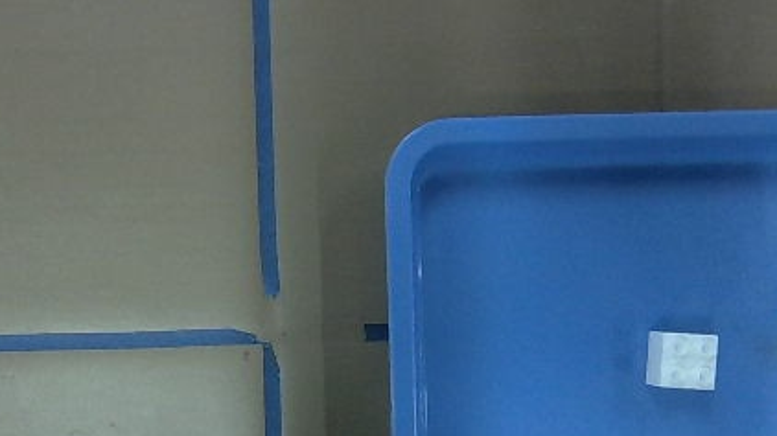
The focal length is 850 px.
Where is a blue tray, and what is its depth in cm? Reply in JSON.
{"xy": [553, 240], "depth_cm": 50.9}
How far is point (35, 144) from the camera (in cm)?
50.7
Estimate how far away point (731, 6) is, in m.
0.51
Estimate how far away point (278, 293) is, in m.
0.51
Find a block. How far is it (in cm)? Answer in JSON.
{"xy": [680, 359], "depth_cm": 49.3}
